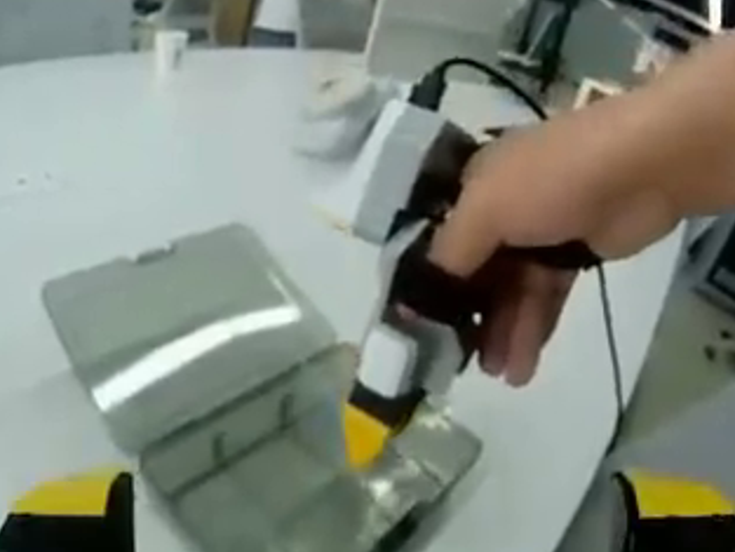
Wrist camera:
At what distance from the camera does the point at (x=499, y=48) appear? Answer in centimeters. Approximately 165.1 centimeters.
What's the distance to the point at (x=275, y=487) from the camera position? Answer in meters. Somewhere near 0.277 meters.
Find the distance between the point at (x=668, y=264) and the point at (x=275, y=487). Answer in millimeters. That's roughly 762 millimeters.
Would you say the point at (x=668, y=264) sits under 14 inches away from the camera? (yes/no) No.
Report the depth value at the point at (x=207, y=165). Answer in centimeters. Roughly 60.2 centimeters from the viewpoint.
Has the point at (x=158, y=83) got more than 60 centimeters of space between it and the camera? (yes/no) Yes.
